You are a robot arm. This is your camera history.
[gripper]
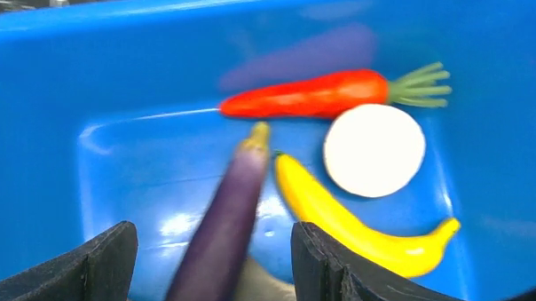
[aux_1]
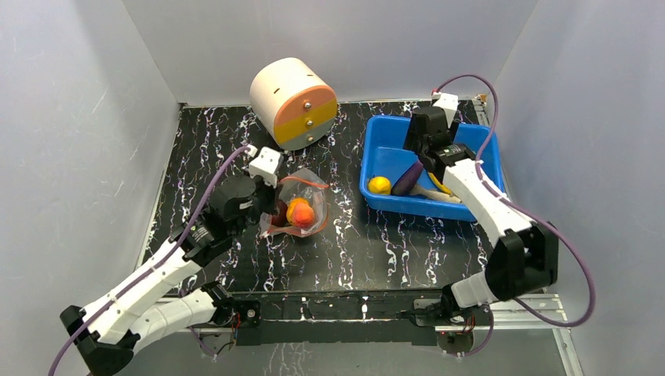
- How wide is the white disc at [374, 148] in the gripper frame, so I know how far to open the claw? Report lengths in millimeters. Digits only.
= 80
